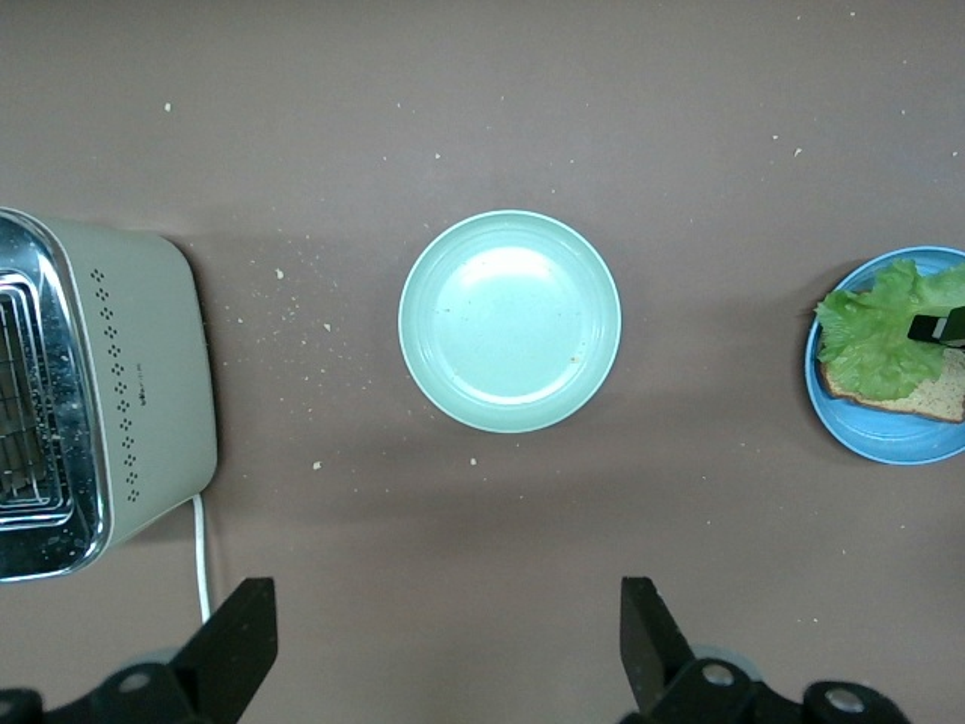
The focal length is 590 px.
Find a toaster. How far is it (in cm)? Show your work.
Pixel: (109, 444)
Endpoints: (108, 230), (108, 546)
Apparent size = 546 - 230 = 316 px
True size ≈ 22.7 cm
Distance from the camera = focal length * true size / apparent size = 590 * 22.7 / 316 = 42.4 cm
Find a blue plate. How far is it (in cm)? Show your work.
Pixel: (510, 302)
Endpoints: (398, 322), (620, 322)
Apparent size = 620 - 398 = 222 px
True size ≈ 19.7 cm
Distance from the camera = focal length * true size / apparent size = 590 * 19.7 / 222 = 52.4 cm
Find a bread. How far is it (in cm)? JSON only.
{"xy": [937, 398], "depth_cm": 52.1}
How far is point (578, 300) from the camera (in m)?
0.527
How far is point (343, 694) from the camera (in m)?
0.590
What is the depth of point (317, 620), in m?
0.580
